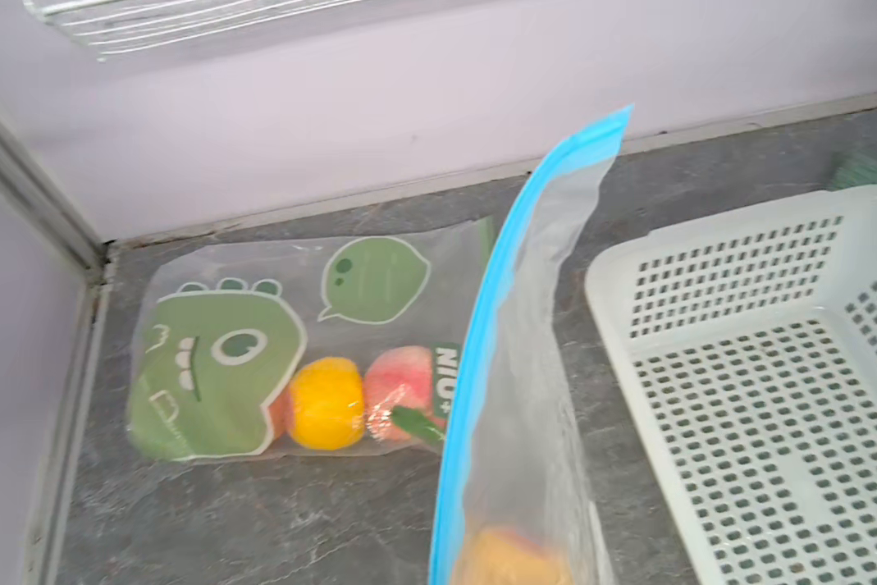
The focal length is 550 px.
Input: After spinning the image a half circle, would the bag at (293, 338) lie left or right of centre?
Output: right
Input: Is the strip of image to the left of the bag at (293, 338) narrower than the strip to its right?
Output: yes
